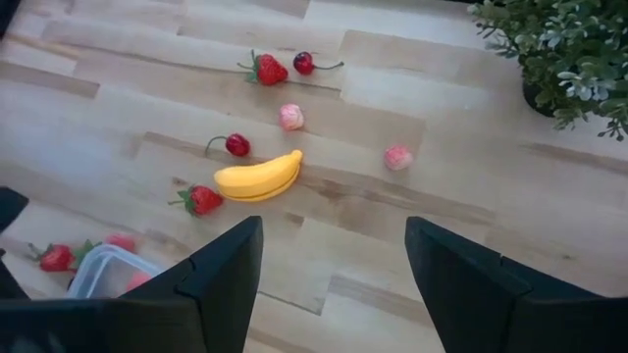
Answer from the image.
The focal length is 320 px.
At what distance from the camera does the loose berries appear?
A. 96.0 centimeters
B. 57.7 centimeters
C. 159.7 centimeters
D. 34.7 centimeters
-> D
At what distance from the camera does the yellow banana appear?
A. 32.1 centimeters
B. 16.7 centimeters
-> A
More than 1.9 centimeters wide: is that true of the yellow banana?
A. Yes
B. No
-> A
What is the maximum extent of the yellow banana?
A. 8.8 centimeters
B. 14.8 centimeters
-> A
